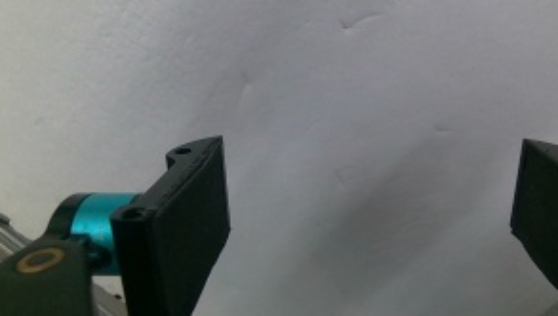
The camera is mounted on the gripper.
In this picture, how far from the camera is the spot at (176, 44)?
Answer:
13.8 cm
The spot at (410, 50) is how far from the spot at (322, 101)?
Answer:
3.2 cm
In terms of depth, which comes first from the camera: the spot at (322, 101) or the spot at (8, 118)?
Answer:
the spot at (322, 101)
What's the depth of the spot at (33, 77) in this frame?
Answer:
15.2 cm
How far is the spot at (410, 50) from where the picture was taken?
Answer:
12.3 cm
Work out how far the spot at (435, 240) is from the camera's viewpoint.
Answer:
13.8 cm
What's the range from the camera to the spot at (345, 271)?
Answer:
15.0 cm
